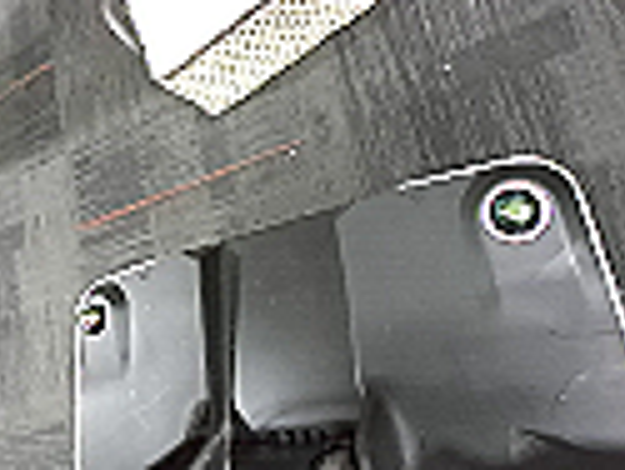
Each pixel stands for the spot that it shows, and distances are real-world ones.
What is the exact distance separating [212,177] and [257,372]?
0.476 metres

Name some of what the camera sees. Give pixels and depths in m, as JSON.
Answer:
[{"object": "basket", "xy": [247, 47], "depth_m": 0.727}]

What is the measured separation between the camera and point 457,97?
69.7 centimetres

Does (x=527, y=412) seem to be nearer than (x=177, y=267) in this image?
Yes

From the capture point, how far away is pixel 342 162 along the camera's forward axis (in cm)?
76.9

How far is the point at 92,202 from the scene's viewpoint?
101.0 cm

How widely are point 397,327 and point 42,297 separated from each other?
97.6cm

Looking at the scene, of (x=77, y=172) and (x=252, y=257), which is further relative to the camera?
(x=77, y=172)

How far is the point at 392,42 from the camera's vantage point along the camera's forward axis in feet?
2.444

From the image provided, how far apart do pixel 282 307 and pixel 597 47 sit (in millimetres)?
570

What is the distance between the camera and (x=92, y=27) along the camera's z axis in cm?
104.9

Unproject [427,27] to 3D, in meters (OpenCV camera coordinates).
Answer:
(0.189, -0.341, 0.723)

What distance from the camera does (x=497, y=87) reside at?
67.4 centimetres

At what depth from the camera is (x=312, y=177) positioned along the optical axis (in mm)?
789

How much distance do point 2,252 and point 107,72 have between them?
0.559m

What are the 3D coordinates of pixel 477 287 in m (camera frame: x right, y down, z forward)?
(0.151, 0.048, 0.402)

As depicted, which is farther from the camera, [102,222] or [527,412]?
[102,222]

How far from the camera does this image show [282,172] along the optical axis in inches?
32.10
